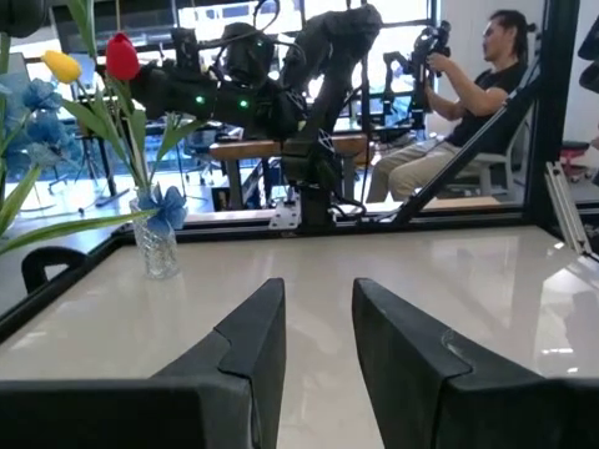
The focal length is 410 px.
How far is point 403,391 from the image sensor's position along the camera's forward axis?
7.3 cm

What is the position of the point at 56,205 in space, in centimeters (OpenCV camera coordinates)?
(-243.4, -19.4, 392.1)

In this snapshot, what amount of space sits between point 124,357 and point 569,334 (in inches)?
17.34

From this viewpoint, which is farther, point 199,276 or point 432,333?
point 199,276

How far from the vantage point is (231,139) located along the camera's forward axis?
208.6 cm

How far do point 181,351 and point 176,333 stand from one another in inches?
1.38

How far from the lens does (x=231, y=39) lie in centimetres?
51.6

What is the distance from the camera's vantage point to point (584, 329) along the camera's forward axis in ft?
1.33

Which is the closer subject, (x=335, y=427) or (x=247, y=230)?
(x=335, y=427)

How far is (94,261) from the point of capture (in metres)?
0.63

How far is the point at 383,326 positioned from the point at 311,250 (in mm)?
560

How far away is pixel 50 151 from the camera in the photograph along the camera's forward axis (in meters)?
0.26

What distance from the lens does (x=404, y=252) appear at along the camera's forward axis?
1.991ft

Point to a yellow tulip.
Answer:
[61,65]

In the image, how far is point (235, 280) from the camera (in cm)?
55.6

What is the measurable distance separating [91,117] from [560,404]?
525 millimetres

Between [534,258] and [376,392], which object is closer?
[376,392]

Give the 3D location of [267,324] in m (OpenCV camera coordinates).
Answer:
(-0.006, 0.019, 0.077)
